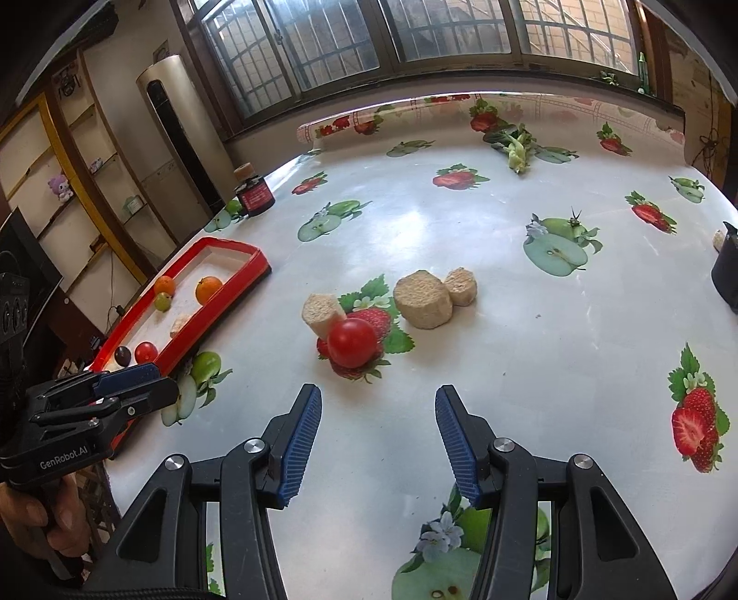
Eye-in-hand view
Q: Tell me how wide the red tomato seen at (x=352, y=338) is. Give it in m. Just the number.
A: 0.032
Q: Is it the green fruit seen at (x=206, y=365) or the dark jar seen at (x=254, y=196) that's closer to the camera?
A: green fruit
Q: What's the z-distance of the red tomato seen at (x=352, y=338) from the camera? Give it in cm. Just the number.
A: 17.5
